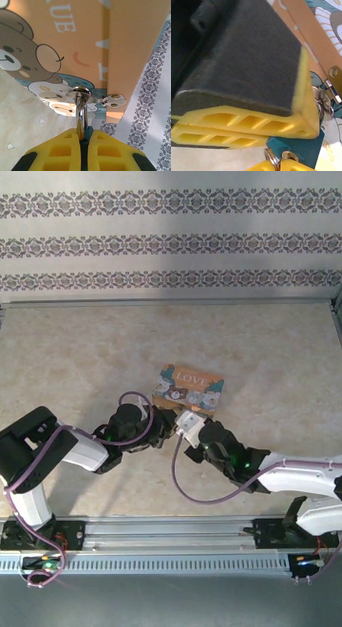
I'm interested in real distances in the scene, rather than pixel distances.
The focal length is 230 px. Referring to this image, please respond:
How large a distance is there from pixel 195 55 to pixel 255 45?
2.0cm

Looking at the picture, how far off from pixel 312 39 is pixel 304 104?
6.8 cm

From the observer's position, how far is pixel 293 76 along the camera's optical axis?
0.083 m

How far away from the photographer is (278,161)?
9.0 cm

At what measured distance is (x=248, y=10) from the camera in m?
0.082

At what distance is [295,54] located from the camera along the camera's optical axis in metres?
0.090

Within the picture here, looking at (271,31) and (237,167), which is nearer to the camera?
(271,31)

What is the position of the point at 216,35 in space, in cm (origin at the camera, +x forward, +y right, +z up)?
(7.3, -1.2, 1.6)

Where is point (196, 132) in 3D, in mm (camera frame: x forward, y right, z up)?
(85, -22, -17)

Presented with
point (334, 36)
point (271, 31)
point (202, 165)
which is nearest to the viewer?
point (271, 31)

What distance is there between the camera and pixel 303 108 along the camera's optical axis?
0.265ft

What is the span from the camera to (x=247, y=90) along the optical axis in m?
0.067

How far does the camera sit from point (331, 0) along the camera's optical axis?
0.155 meters

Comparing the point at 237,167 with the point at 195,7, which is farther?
the point at 237,167

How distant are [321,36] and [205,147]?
3.47 inches

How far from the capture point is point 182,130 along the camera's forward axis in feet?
0.268

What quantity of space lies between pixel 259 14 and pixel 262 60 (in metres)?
0.021

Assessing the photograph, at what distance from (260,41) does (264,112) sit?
0.082 feet

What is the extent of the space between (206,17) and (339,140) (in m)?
0.097

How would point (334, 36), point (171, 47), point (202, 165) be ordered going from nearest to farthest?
point (171, 47) < point (334, 36) < point (202, 165)

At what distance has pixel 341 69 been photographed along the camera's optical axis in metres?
0.123

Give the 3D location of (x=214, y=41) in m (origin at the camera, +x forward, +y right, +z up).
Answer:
(0.070, -0.013, 0.013)

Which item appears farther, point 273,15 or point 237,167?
point 237,167
